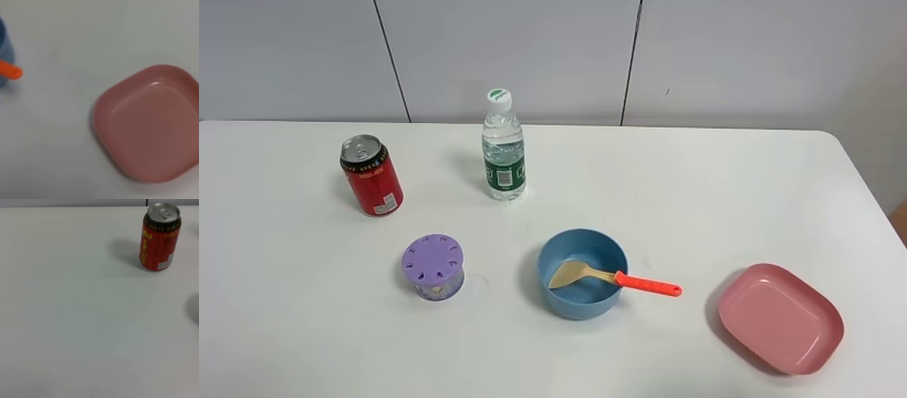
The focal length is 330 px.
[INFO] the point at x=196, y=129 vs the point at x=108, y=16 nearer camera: the point at x=196, y=129
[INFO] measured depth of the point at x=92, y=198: 14.2 inches
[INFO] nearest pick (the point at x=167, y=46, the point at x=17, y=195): the point at x=17, y=195
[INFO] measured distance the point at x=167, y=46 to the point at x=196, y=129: 5.2 inches
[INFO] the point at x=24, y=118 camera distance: 16.5 inches
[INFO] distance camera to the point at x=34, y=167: 15.2 inches
